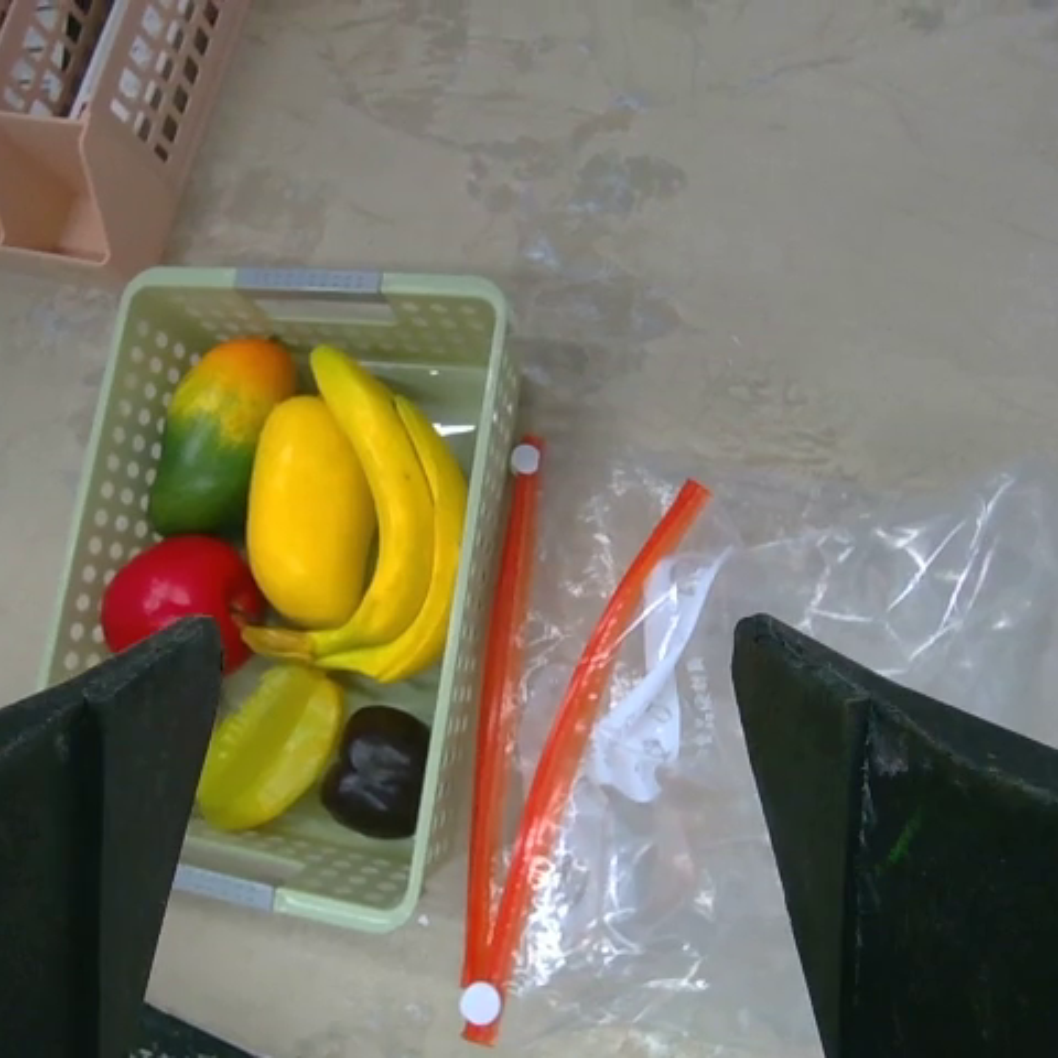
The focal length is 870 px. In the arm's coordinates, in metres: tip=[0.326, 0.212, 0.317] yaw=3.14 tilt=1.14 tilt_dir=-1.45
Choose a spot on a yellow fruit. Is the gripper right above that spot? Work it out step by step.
Yellow fruit: pixel (314, 505)
Going straight down, the gripper lands at: (633, 702)
Offset right in the picture ≈ -0.149 m
Offset up in the picture ≈ 0.098 m
Picture right, in the arm's axes = (cos(yaw), sin(yaw)) = (cos(3.14), sin(3.14)) = (-1.000, 0.002)
Picture up, in the arm's axes = (-sin(yaw), cos(yaw)) = (-0.002, -1.000)
Move = offset right * picture right + offset up * picture up = -0.149 * (-1.000, 0.002) + 0.098 * (-0.002, -1.000) = (0.149, -0.098) m
New position = tip + move = (0.326, 0.212) + (0.149, -0.098) = (0.475, 0.114) m
Length of the move = sqrt(0.149^2 + (-0.098)^2) = 0.178 m
Lined up (within 0.02 m)? 0.178 >= 0.02, so no
